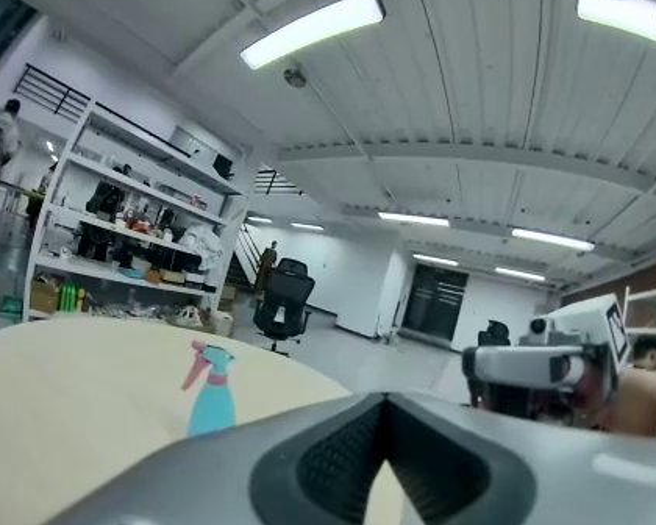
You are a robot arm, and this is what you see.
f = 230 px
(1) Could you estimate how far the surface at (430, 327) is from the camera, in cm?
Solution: Somewhere near 495 cm.
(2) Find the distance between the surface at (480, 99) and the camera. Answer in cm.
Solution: The surface at (480, 99) sits about 149 cm away.
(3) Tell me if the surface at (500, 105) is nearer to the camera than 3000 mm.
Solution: Yes.
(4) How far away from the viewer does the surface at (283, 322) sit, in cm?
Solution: Somewhere near 239 cm.
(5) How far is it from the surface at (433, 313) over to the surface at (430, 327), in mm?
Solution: Estimated: 342 mm.
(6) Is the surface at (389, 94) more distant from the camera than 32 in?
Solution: Yes.
